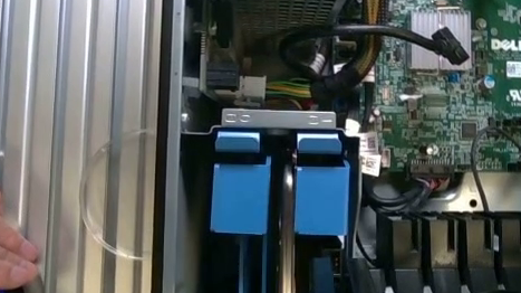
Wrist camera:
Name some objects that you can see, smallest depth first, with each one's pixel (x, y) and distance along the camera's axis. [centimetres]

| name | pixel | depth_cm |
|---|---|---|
| black power cable | [443, 43] | 25.2 |
| black power cable | [368, 86] | 26.2 |
| black power cable | [408, 197] | 30.3 |
| silver heatsink | [455, 19] | 31.4 |

